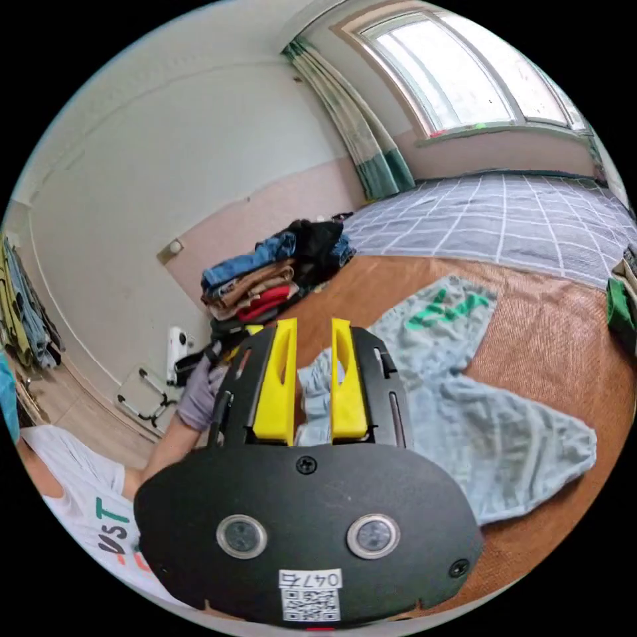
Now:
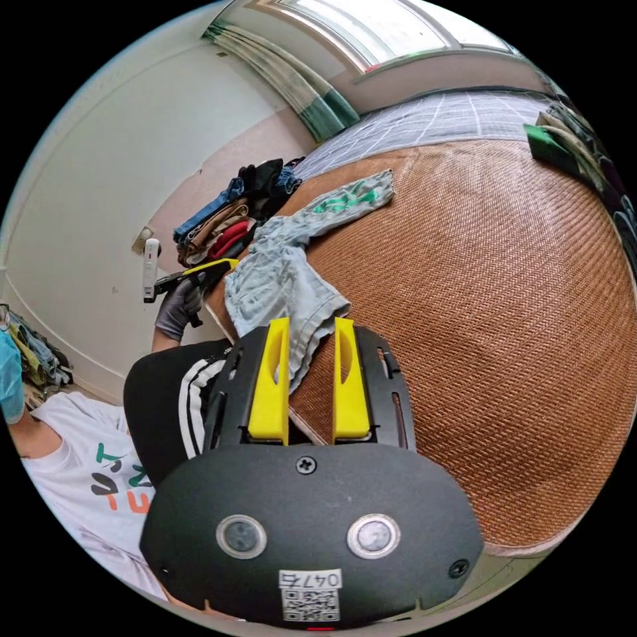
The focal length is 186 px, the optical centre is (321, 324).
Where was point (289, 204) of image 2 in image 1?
[341, 281]
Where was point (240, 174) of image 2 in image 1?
[293, 230]
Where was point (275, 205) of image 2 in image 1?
[323, 273]
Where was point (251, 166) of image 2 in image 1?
[305, 221]
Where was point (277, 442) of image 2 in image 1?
on the gripper
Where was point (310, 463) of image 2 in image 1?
on the gripper
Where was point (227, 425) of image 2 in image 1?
on the gripper
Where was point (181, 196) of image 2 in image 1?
[222, 220]
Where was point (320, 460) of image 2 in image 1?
on the gripper
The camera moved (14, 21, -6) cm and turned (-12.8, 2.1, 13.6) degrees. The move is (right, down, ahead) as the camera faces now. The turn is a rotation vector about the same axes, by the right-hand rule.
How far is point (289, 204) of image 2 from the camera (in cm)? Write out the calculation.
Match in image 1: (341, 281)
Lens distortion: too large to triangulate
Estimated depth: about 75.0 cm
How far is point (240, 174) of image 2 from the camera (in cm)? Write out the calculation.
Match in image 1: (293, 230)
Lens distortion: too large to triangulate
Estimated depth: about 67.3 cm
